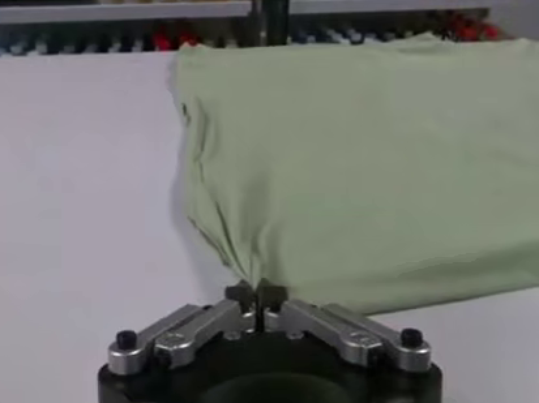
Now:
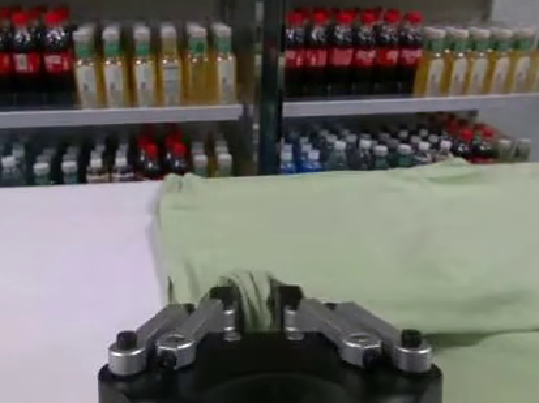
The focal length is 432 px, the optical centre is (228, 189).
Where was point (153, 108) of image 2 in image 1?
[166, 4]
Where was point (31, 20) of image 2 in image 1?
out of view
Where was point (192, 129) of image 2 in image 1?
[204, 29]
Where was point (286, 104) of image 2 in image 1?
[293, 1]
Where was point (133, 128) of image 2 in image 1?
[147, 25]
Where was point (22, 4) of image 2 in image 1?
out of view
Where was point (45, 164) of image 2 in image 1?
hidden
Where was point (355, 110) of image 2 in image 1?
[361, 7]
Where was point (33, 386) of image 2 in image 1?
[98, 162]
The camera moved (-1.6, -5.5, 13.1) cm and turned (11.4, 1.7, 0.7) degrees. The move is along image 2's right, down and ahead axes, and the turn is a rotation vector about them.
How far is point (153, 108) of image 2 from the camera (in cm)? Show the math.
Same point in image 1: (166, 4)
Lens distortion: small
Corrected for the turn = (166, 4) rotated by (-11.4, -1.7, -0.7) degrees = (155, 99)
Shift in y = 99 - 108 = -9 px, too small to triangulate
Depth: about 113.9 cm
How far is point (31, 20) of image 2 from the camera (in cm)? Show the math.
Same point in image 1: out of view, so can't triangulate
Depth: about 107.3 cm
